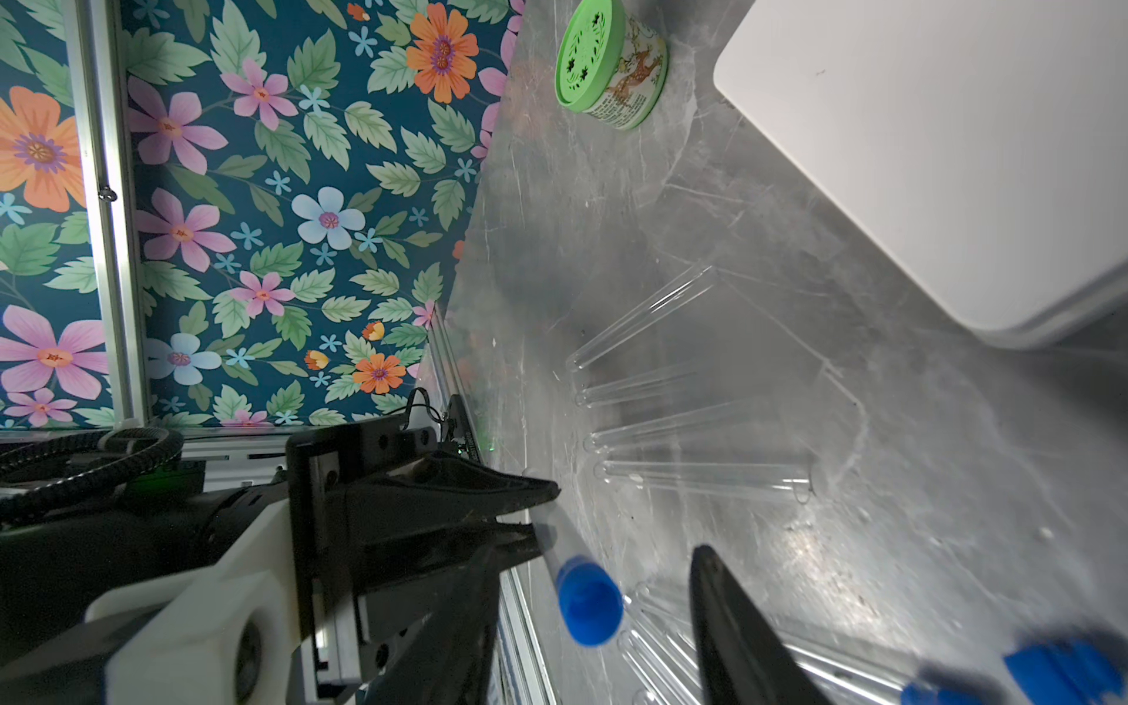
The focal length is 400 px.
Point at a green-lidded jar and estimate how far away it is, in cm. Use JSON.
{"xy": [613, 62], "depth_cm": 24.8}
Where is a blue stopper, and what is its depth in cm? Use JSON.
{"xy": [589, 593], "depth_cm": 10.3}
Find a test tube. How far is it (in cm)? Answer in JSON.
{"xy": [699, 277], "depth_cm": 23.2}
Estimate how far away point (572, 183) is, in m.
0.359
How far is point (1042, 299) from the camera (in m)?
0.088
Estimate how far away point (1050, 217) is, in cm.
8.8
